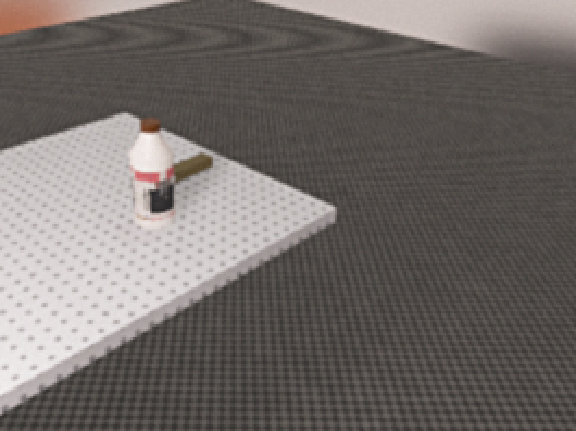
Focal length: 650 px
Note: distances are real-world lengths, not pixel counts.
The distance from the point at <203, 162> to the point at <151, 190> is 22 centimeters.
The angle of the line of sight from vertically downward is 60 deg.
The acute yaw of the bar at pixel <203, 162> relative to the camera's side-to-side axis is 51 deg.
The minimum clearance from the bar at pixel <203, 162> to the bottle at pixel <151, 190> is 8 centimeters.
